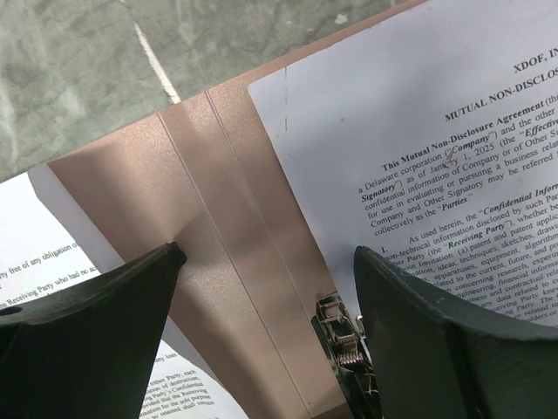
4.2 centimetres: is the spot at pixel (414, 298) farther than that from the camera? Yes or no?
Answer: Yes.
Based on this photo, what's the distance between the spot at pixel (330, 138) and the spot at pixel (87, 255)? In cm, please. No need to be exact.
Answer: About 12 centimetres.
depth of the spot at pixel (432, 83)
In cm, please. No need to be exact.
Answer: About 13 centimetres.
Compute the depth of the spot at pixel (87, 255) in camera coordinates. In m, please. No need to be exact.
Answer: About 0.15 metres.
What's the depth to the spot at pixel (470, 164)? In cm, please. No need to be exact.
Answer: About 14 centimetres.
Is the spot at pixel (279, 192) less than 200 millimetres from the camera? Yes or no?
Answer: Yes.
